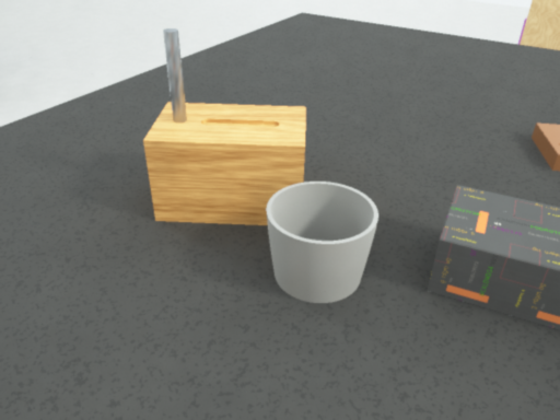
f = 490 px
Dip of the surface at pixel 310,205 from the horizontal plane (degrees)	84 degrees
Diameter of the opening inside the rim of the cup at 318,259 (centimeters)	6.8 centimeters
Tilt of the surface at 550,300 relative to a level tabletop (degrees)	90 degrees
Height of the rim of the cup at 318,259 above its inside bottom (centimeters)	4.6 centimeters
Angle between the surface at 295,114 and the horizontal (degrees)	0 degrees
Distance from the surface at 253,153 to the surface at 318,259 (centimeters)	10.6 centimeters
